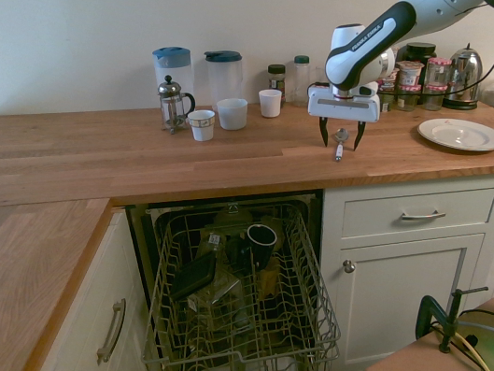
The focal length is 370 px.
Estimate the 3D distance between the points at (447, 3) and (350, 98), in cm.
37.6
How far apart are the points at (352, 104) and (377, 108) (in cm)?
6.8
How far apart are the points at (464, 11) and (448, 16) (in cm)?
2.7
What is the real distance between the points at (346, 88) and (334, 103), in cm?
18.0
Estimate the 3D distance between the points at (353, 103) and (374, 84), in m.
0.072
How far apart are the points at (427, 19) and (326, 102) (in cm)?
39.0
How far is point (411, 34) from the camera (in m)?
0.724
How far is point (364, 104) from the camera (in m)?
1.007
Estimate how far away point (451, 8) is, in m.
0.673
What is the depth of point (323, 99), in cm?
104.0
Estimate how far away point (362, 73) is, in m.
0.835
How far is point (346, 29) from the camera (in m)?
0.914
